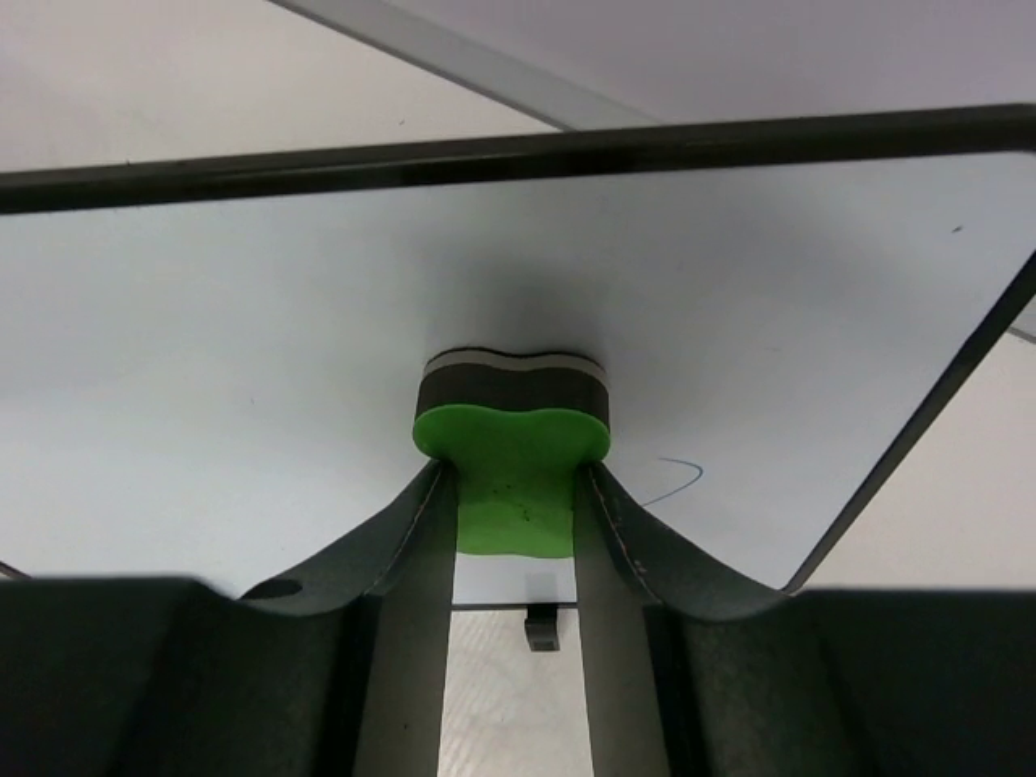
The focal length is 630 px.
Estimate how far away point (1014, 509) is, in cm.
27.8
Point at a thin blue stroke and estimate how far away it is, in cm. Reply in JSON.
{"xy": [700, 470], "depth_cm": 17.0}
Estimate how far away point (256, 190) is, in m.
0.11
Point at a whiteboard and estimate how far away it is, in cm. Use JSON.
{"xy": [214, 360], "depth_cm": 14.4}
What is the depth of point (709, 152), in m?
0.10
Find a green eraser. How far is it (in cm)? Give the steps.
Pixel: (515, 421)
Edge pixels: (420, 449), (601, 458)
Span in the image = sqrt((601 - 420)**2 + (458 - 449)**2) = 181 px
Physical span ~ 4.0 cm
Distance = focal length * physical span / span in the image = 630 * 4.0 / 181 = 13.9 cm
